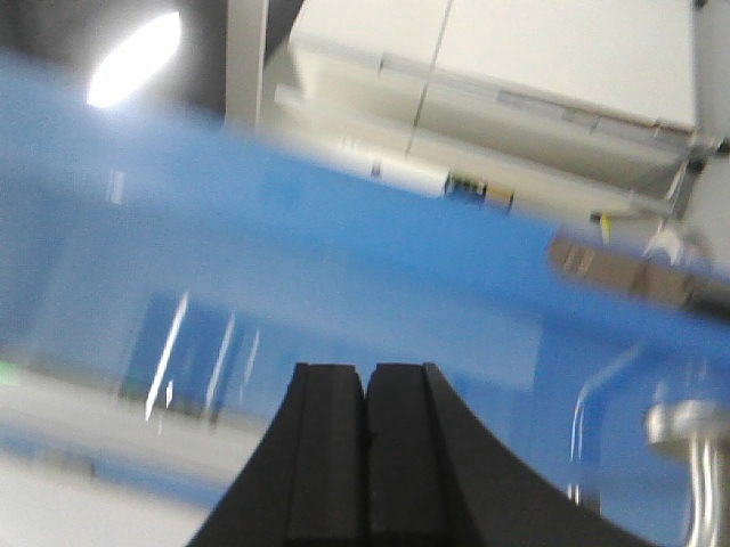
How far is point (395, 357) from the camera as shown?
41.4 centimetres

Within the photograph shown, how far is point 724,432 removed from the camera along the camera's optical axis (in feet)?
0.77

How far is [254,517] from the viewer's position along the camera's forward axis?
72 mm

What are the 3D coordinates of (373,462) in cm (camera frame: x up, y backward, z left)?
(-3.2, -8.6, -0.1)

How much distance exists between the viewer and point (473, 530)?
6.7 cm

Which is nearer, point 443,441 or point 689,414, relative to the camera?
point 443,441

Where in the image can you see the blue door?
(342, 274)

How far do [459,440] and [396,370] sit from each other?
0.080 feet

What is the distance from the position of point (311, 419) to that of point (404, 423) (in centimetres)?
1.5

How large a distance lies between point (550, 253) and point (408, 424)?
0.813ft

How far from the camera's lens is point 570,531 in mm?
66

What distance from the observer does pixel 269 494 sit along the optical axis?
0.08 m

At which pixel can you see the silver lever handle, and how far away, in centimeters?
[690,427], 23.7 centimeters

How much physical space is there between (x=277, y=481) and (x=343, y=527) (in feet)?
0.04

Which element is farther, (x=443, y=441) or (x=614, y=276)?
(x=614, y=276)

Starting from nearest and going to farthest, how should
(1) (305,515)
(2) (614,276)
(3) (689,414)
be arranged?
(1) (305,515), (3) (689,414), (2) (614,276)

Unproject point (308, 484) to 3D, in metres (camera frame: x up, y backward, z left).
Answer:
(-0.032, -0.079, 0.008)

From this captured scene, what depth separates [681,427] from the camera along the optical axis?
0.785 feet

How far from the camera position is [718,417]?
0.23 metres
